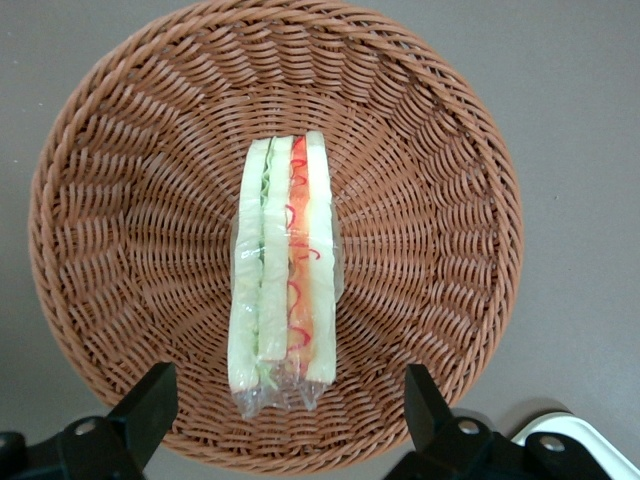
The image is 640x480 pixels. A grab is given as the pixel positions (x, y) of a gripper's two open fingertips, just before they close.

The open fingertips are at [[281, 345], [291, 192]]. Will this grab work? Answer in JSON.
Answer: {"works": false, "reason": "finger_hits_object"}

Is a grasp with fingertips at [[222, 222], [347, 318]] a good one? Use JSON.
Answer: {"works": false, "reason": "slips"}

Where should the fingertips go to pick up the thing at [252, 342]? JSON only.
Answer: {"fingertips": [[210, 267], [359, 247]]}

